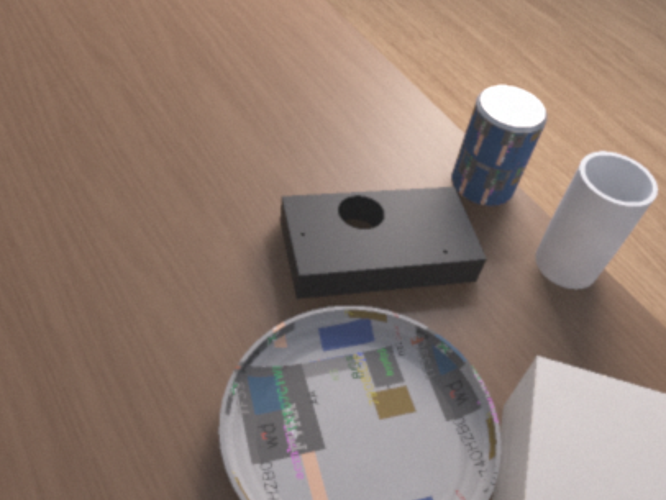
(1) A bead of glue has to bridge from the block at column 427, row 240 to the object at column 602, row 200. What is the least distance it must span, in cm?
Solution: Around 7.2 centimeters
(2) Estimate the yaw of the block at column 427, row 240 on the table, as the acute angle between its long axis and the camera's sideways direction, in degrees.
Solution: Around 12°
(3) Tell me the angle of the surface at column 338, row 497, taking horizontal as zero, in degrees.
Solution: Around 0°
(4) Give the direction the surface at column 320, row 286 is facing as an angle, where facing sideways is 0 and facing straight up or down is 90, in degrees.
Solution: Around 0°
